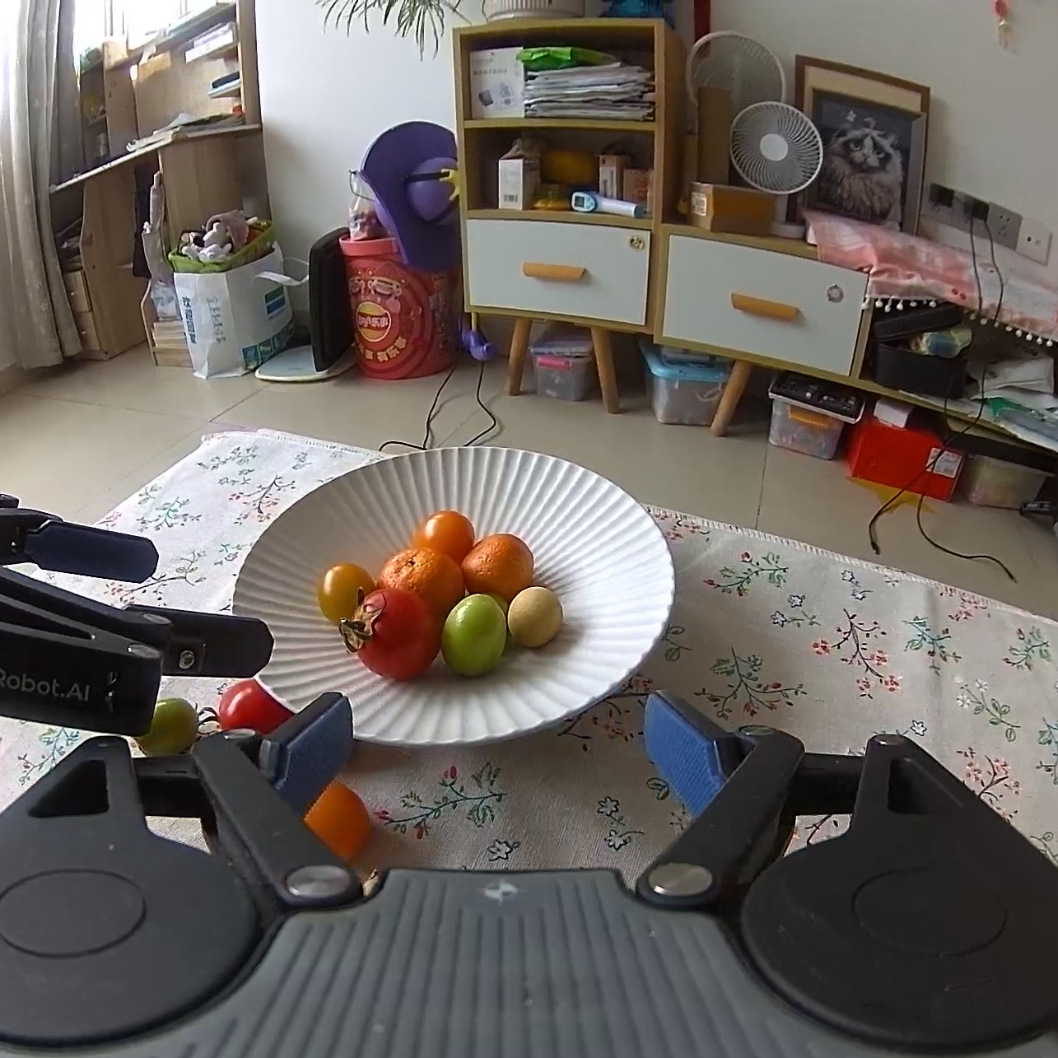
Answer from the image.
**Question:** Determine the physical width of the red tomato at x=390, y=630.
A) 0.066 m
B) 0.038 m
**Answer:** B) 0.038 m

**Question:** Determine the physical width of the yellow-green tomato at x=477, y=626.
A) 0.009 m
B) 0.016 m
C) 0.005 m
D) 0.027 m
**Answer:** D) 0.027 m

**Question:** How far from the camera would you say the red tomato at x=390, y=630 is?
A) 0.122 m
B) 0.060 m
C) 0.246 m
D) 0.497 m
**Answer:** C) 0.246 m

**Question:** How far into the scene is the yellow-green tomato at x=477, y=626, counting from the camera?
A) 0.252 m
B) 0.422 m
**Answer:** A) 0.252 m

**Question:** What distance is the cloth at x=830, y=648 from the camera at?
A) 0.604 m
B) 0.292 m
**Answer:** B) 0.292 m

